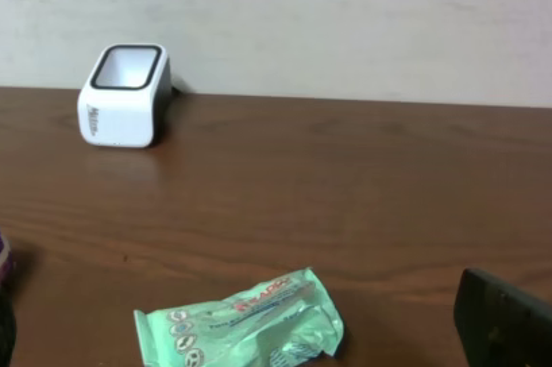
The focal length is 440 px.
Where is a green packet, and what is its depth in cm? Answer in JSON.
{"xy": [223, 343], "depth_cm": 24.3}
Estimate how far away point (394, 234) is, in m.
0.360
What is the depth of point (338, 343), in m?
0.246
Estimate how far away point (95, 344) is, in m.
0.279
